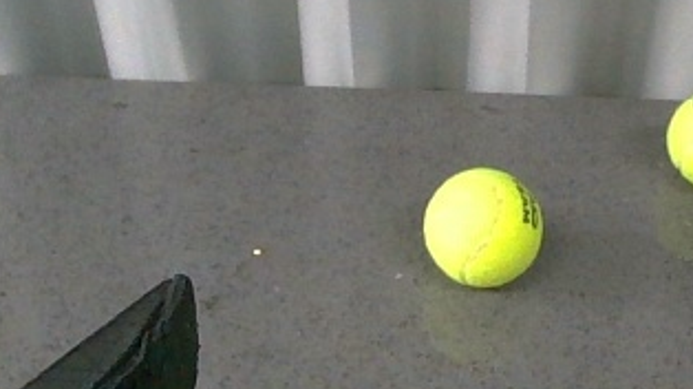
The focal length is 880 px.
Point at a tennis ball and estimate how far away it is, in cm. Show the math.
Location: (482, 228)
Edges: (424, 227), (541, 227)
Span in pixels = 541 - 424 = 117 px
Actual span: about 6.5 cm
Depth = focal length * actual span / span in pixels = 880 * 6.5 / 117 = 48.9 cm
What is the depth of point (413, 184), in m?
0.592
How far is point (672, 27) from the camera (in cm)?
68.6
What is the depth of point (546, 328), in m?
0.484
